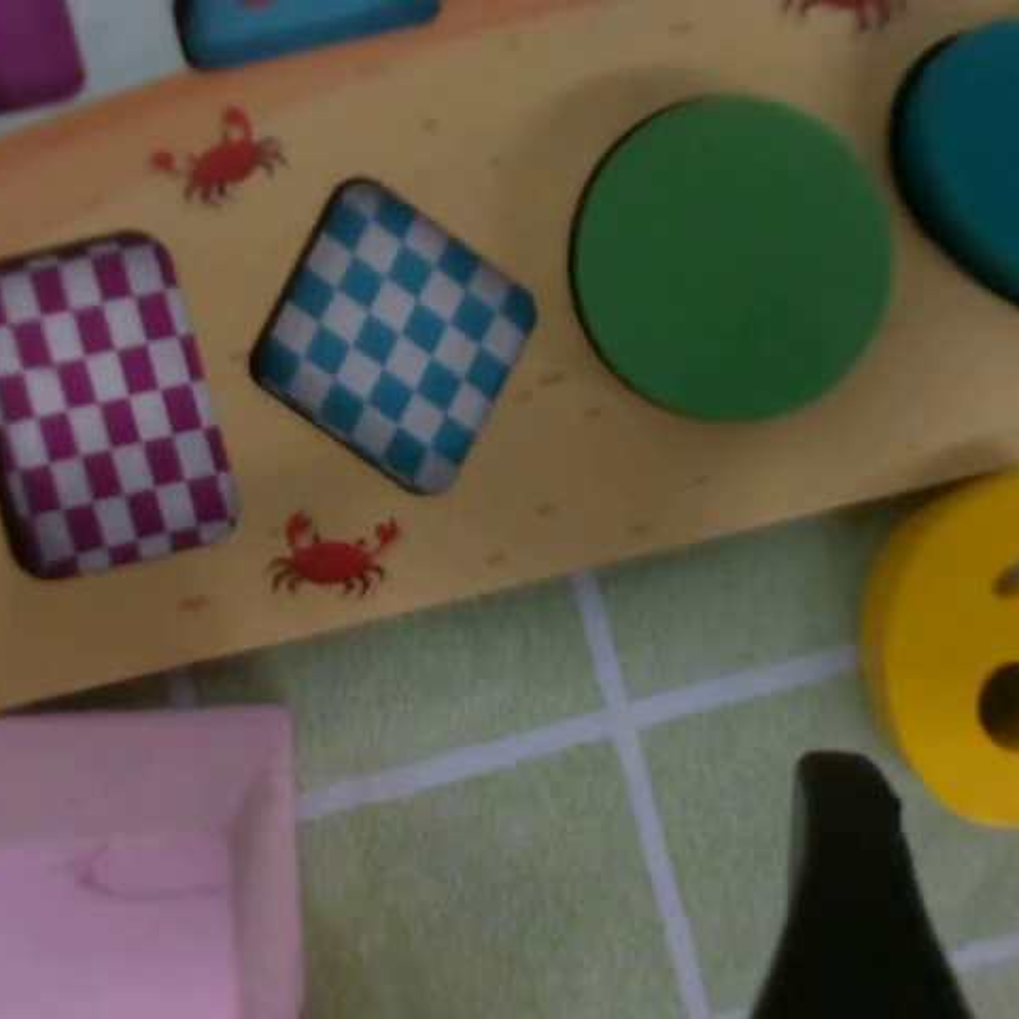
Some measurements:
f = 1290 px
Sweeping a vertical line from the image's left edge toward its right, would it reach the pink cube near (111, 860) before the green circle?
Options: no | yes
yes
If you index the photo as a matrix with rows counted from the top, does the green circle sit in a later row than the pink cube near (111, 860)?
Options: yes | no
no
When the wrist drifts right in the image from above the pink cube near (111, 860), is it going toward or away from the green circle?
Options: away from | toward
toward
